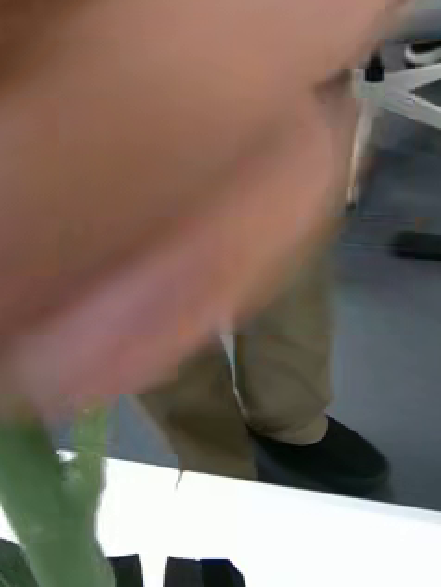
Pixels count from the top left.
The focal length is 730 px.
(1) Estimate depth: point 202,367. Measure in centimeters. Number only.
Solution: 101.2
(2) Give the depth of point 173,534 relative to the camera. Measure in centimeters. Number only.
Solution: 48.4
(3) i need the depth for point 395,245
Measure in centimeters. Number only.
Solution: 170.4
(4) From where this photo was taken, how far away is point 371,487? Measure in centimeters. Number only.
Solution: 125.9
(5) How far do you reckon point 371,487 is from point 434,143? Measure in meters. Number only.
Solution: 1.076
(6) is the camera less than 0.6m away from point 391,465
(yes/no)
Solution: No.
